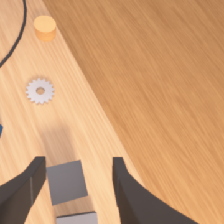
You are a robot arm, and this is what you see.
range to the cylinder	303 millimetres
end effector lateral offset to the block located at 66,182	Left by 22 millimetres
TCP correction for the cylinder	Left by 69 millimetres, then up by 144 millimetres
Fingers up or down in cam image for the block located at 66,182	Down
sensor-to-block located at 66,182 distance	213 millimetres
the gear L/R of the gripper	Left
